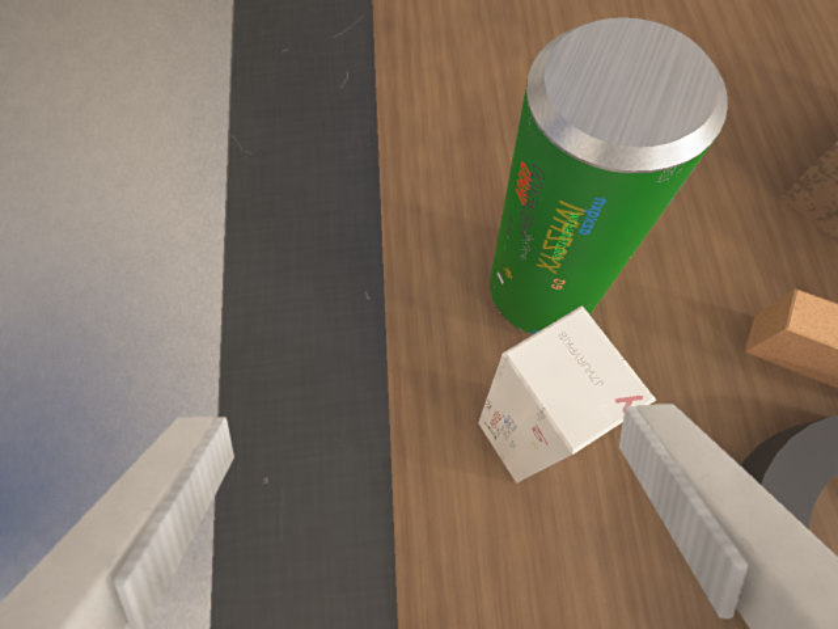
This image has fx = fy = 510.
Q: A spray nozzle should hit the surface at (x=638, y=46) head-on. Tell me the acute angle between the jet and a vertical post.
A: 0°
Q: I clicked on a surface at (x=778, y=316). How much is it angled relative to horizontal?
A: 90°
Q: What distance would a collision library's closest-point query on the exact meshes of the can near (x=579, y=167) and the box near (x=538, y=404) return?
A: 28 mm
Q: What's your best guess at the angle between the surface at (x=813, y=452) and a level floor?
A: 0°
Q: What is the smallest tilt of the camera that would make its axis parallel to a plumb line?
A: 22°
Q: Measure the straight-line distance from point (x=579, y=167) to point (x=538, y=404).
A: 63 mm
